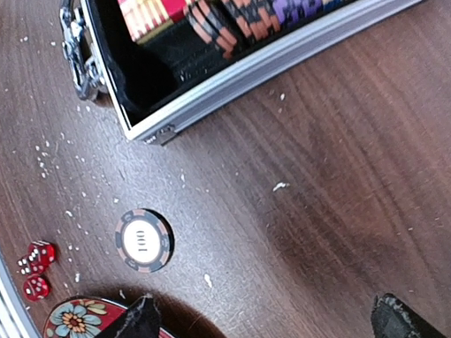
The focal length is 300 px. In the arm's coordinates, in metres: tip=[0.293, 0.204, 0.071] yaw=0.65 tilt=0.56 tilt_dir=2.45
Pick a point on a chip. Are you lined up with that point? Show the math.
Chip: pixel (144, 234)
Going straight down, the gripper lands at: (282, 270)
Gap right in the image ~ -0.082 m
Gap up in the image ~ 0.018 m
Image right, in the arm's axes = (cos(yaw), sin(yaw)) = (cos(0.65), sin(0.65)) = (0.796, 0.605)
Image up, in the arm's axes = (-sin(yaw), cos(yaw)) = (-0.605, 0.796)
Move = gap right * image right + gap up * image up = -0.082 * (0.796, 0.605) + 0.018 * (-0.605, 0.796) = (-0.076, -0.035) m
Target = tip + move = (0.293, 0.204) + (-0.076, -0.035) = (0.217, 0.169) m
Distance to move = sqrt((-0.076)**2 + (-0.035)**2) = 0.084 m
Lined up (within 0.02 m)? 0.084 >= 0.02, so no
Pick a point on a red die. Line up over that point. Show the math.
Red die: pixel (36, 287)
Going straight down, the gripper lands at: (282, 270)
Gap right in the image ~ -0.186 m
Gap up in the image ~ -0.033 m
Image right, in the arm's axes = (cos(yaw), sin(yaw)) = (cos(0.65), sin(0.65)) = (0.796, 0.605)
Image up, in the arm's axes = (-sin(yaw), cos(yaw)) = (-0.605, 0.796)
Move = gap right * image right + gap up * image up = -0.186 * (0.796, 0.605) + (-0.033) * (-0.605, 0.796) = (-0.128, -0.139) m
Target = tip + move = (0.293, 0.204) + (-0.128, -0.139) = (0.165, 0.065) m
Distance to move = sqrt((-0.128)**2 + (-0.139)**2) = 0.189 m
Already lined up (within 0.02 m)? 0.189 >= 0.02, so no
